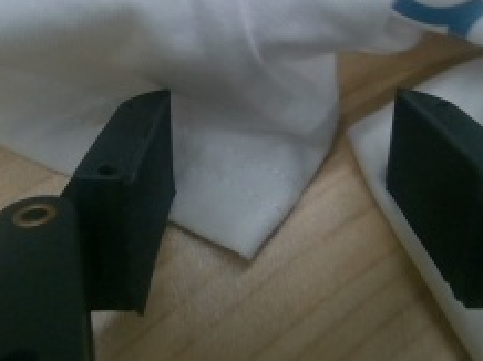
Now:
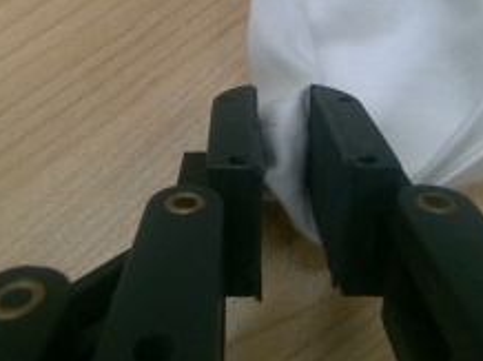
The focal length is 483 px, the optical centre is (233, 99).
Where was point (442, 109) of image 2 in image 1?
out of view
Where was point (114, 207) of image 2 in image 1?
out of view
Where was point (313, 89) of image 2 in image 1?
on the gripper
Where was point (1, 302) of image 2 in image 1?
on the gripper
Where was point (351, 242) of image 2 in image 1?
on the gripper
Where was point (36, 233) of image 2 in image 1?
out of view
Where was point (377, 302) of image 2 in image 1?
on the gripper
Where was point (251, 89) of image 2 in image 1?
on the gripper
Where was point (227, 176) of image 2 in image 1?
on the gripper
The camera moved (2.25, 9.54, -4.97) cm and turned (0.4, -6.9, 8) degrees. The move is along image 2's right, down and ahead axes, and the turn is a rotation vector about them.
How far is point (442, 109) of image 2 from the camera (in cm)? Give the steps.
In image 1: out of view, so can't triangulate
Depth ≈ 9.9 cm
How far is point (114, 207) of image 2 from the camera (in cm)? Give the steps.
In image 1: out of view, so can't triangulate
Depth ≈ 11.7 cm
